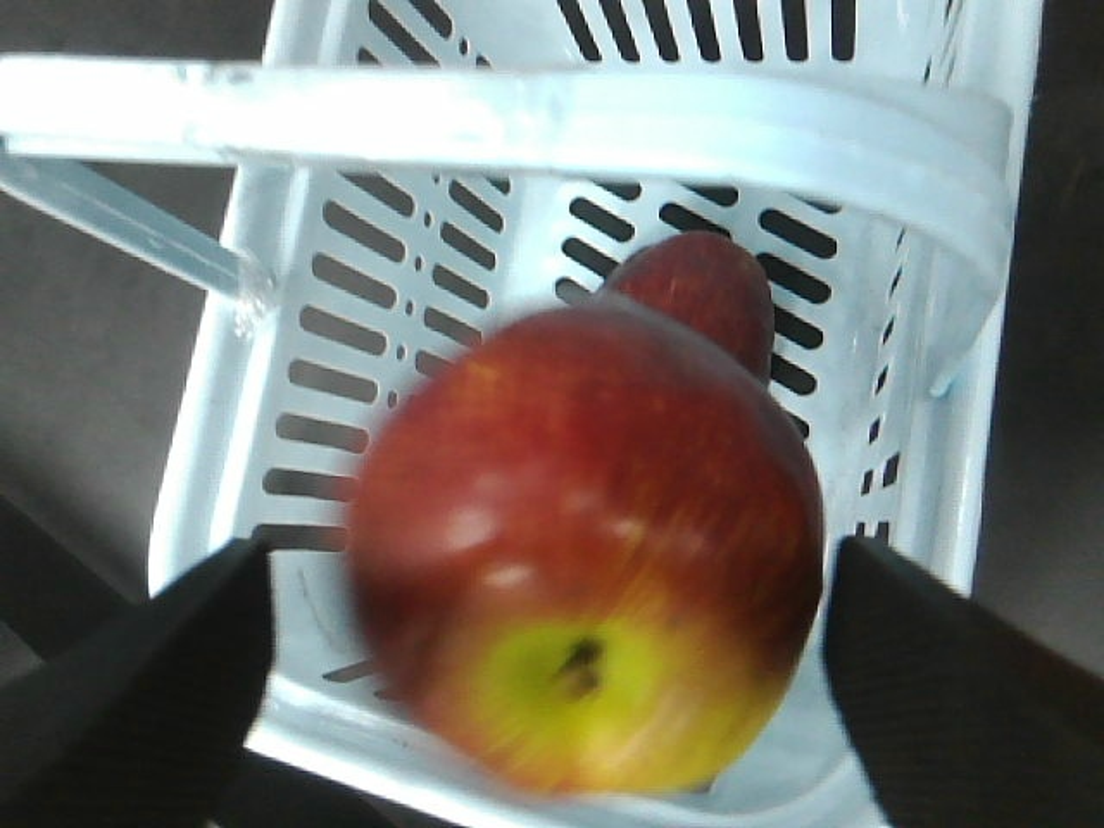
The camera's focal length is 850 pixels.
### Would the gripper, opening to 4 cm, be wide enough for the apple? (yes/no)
No.

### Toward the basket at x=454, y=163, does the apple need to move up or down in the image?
Up.

